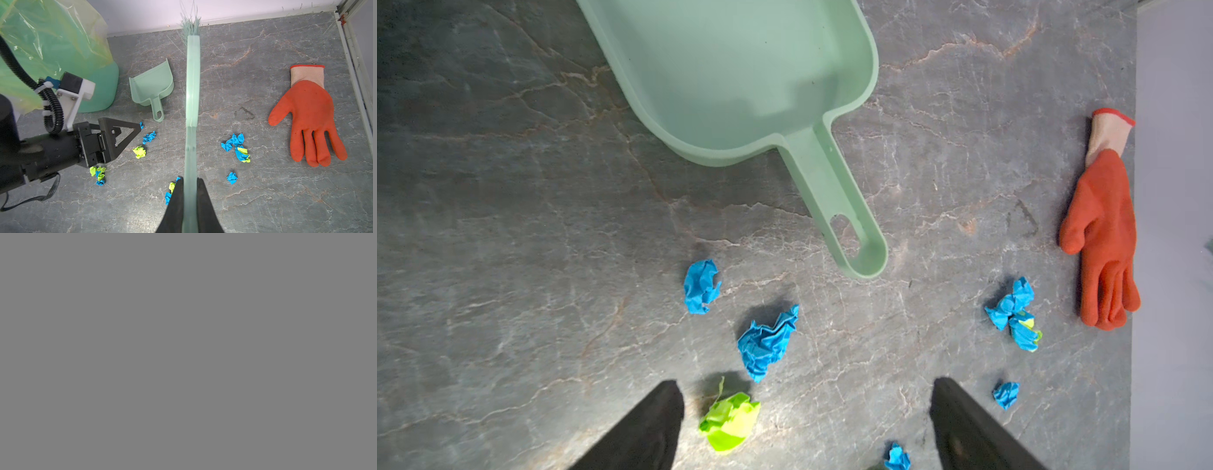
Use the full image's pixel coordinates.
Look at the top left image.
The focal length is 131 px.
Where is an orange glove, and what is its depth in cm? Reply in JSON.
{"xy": [311, 117], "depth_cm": 27.9}
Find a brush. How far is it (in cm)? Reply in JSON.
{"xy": [192, 90], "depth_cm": 9.4}
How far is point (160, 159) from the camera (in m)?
0.351
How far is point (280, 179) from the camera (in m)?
0.280
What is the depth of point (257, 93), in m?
0.344
